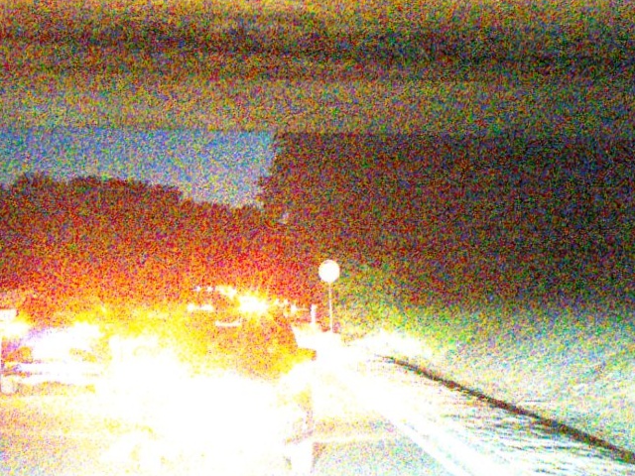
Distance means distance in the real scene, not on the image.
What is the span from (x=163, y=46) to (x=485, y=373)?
14.4 meters

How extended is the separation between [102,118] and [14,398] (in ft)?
46.3

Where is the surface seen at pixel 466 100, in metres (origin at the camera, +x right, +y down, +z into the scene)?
(3.13, -2.76, 33.97)

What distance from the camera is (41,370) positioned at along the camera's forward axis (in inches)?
1008

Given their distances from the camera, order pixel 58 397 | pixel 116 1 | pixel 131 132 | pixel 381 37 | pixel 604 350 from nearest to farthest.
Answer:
1. pixel 116 1
2. pixel 58 397
3. pixel 381 37
4. pixel 604 350
5. pixel 131 132

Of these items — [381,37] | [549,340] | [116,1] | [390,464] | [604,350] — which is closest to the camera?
[390,464]

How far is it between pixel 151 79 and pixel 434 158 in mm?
44206

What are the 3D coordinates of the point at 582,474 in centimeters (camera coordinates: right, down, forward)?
(241, 205, 1460)

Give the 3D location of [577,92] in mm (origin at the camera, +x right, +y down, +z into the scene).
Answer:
(5179, -2749, 32163)

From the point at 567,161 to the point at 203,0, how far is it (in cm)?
3639

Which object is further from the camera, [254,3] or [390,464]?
[254,3]

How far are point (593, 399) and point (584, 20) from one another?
20.4ft

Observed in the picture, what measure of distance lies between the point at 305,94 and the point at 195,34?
183 inches

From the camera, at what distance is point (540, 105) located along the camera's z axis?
3555 centimetres

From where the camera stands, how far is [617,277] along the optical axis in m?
44.2

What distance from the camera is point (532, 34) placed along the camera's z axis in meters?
27.5

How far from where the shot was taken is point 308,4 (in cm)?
2372

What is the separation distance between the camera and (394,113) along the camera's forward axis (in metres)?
38.2

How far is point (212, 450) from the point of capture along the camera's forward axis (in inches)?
533

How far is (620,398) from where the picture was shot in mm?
26205

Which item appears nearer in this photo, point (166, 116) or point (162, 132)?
point (166, 116)

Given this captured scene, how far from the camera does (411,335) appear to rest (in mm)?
54749

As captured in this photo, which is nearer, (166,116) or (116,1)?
(116,1)
